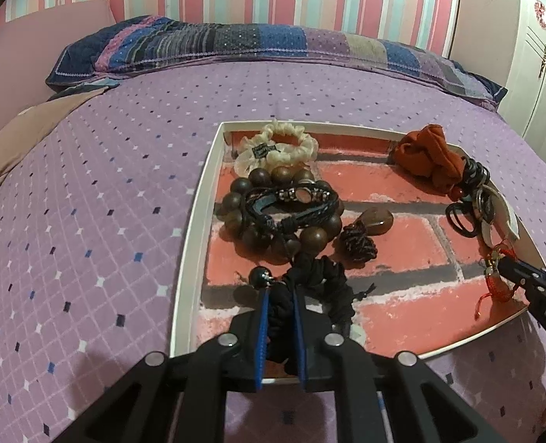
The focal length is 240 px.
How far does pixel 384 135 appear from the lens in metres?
0.256

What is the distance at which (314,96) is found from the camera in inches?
16.09

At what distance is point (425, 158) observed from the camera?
21.9cm

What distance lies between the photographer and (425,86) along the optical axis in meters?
0.736

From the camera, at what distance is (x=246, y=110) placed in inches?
13.77

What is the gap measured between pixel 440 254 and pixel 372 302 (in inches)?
3.44

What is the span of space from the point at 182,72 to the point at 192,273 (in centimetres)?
71.3

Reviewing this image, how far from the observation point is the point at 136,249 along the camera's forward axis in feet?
0.536

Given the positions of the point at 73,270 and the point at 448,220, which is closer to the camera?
the point at 73,270

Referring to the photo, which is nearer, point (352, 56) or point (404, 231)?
point (404, 231)

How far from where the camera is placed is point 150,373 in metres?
0.053

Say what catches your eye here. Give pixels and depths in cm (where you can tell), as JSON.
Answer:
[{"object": "white-rimmed tray", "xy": [194, 225], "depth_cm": 14.5}, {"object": "wooden bead bracelet", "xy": [239, 210]}, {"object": "cream scrunchie", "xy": [278, 145], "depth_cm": 22.6}, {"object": "black braided bracelet", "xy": [325, 283]}, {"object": "black leather band", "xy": [297, 200]}, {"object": "rust-red scrunchie", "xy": [430, 155], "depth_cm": 21.3}]

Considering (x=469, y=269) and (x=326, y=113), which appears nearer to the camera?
(x=469, y=269)

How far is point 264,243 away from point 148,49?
3.130 ft

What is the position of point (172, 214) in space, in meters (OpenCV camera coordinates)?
(-0.085, -0.007, 0.191)

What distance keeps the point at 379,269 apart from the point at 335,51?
85.1 cm

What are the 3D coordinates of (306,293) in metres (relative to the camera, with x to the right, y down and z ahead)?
(0.020, 0.042, 0.135)

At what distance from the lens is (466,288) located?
0.476 feet
